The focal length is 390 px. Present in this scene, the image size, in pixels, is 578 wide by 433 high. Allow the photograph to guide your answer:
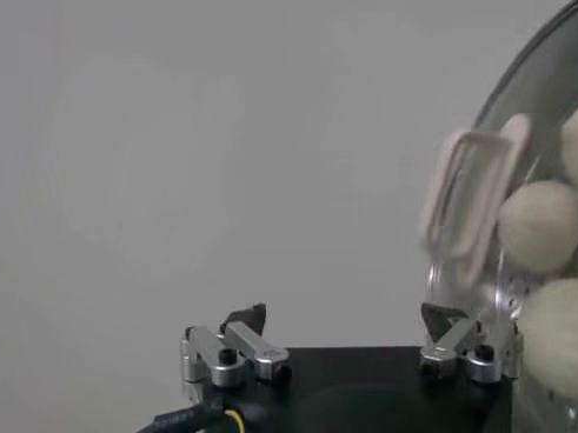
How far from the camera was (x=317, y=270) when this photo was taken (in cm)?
57.8

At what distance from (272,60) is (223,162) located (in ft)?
0.539

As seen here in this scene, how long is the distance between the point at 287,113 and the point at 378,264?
0.852 feet

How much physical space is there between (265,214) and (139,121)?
0.753 feet

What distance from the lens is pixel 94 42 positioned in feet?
1.933

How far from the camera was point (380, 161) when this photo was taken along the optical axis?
22.15 inches

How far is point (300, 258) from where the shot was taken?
0.579 m

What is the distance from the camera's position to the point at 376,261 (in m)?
0.572

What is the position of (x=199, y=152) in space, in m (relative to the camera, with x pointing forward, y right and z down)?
(0.583, -0.130, -0.094)

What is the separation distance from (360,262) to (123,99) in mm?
425

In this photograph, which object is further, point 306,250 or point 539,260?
point 306,250

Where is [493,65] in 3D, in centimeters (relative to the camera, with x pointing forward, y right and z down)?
(53.8, 29.9, -22.1)

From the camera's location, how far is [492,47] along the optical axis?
53.7 centimetres

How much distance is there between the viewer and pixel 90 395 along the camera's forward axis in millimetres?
616

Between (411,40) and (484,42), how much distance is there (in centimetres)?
10.7

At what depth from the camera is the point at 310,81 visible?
0.562 meters

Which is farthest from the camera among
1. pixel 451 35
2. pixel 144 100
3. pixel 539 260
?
pixel 144 100

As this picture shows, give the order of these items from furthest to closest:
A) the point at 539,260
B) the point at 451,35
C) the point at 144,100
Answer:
the point at 144,100 → the point at 451,35 → the point at 539,260

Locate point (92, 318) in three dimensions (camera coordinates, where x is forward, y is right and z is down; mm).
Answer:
(611, -297, 155)

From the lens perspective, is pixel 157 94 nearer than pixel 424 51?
No

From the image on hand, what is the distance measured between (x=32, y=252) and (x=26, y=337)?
0.429 ft

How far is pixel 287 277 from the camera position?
0.582 m

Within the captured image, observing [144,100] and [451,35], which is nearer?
[451,35]
